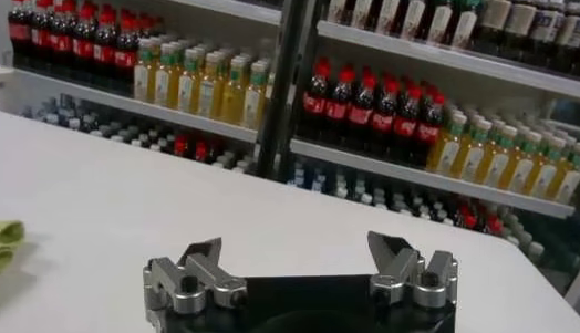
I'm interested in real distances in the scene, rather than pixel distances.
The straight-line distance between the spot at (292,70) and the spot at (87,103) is 88 centimetres.
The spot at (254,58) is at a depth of 121 centimetres.
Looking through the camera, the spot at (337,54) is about 131 centimetres away.
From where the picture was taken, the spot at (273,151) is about 106 centimetres away.
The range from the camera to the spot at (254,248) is 46 centimetres.
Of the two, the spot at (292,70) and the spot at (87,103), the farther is the spot at (87,103).
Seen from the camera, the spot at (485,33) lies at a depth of 103 centimetres.
